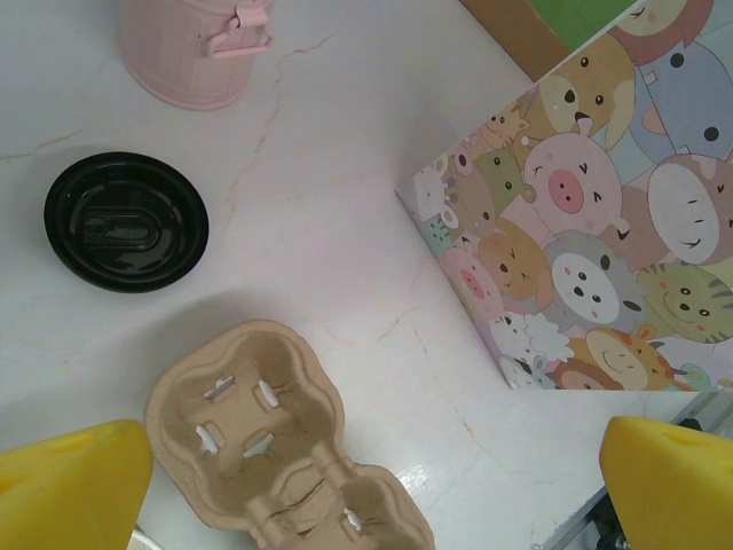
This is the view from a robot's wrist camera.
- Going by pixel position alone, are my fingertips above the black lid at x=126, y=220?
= no
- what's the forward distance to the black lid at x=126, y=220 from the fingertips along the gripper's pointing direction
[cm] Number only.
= 20.2
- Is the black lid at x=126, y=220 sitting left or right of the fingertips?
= left
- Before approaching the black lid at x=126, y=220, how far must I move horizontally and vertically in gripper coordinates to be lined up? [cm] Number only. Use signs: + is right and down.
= (-15.7, 2.1)
